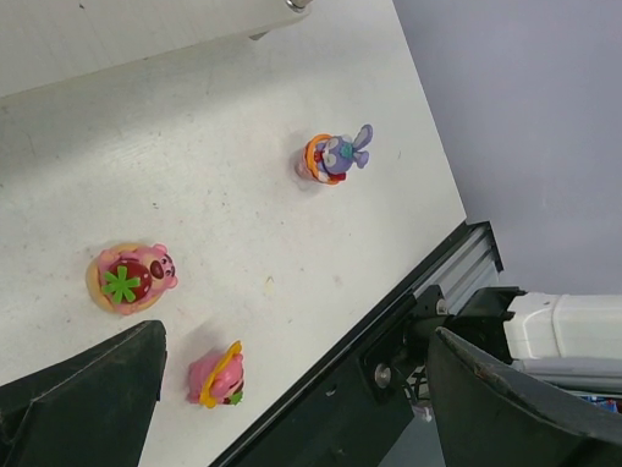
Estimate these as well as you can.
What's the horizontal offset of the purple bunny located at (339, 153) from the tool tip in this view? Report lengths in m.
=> 0.028 metres right
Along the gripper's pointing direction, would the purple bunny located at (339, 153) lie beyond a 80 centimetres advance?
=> No
